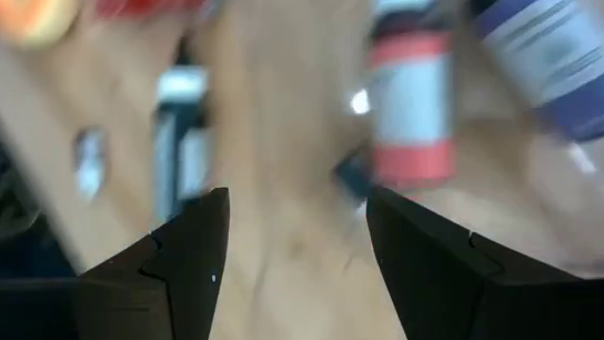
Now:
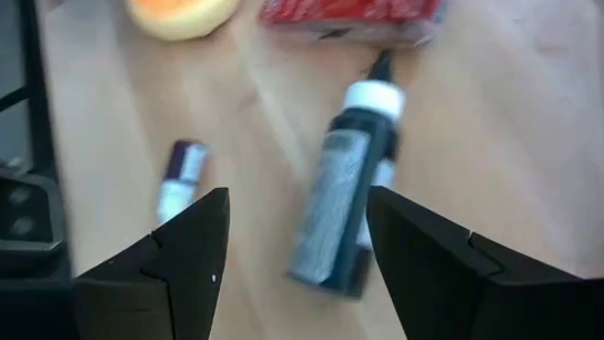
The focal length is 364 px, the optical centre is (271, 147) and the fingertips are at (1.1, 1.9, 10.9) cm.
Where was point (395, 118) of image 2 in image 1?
[199, 94]
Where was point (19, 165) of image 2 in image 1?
out of view
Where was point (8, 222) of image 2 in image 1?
out of view
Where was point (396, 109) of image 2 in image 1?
[198, 87]
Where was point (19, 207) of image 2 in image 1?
out of view
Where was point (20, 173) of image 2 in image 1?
out of view
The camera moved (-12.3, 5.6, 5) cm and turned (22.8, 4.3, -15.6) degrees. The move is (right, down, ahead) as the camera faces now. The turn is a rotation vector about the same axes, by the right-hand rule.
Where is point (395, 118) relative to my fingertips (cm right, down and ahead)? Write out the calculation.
Same point in image 1: (199, 94)
Lens distortion: small
Corrected for the turn = (199, 94) rotated by (-22.8, -4.3, 15.6) degrees = (167, 218)
Shift in x = 167 - 395 = -228 px
Pixels from centre = 167 - 271 = -104 px
Depth = (focal length * move right - pixels from centre * move ahead) / shift = (364 * (-12.3) - (-104) * 5) / (-228) = (-4477.2 - (-520)) / (-228) = -3957.2 / (-228) = 17.4 cm
Right of the camera = (x - centre x) * depth / focal length = (395 - 271) * 17.4 / 364 = 5.9 cm
Down from the camera = (y - centre y) * depth / focal length = (118 - 147) * 17.4 / 364 = -1.4 cm
From the fingertips = (right, down, depth) - fingertips = (5.9, -1.4, 17.4) - (1.1, 1.9, 10.9) = (4.8, -3.3, 6.5) cm
Between the fingers? no
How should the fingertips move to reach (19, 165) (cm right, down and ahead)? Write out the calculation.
Same point in image 1: out of view, so can't triangulate
Depth ~ 22.5 cm
Right of the camera ~ -15.8 cm
Down from the camera ~ 1.1 cm
From the fingertips = (right, down, depth) - fingertips = (-15.8, 1.1, 22.5) - (1.1, 1.9, 10.9) = (-16.9, -0.8, 11.6) cm
Between the fingers? no
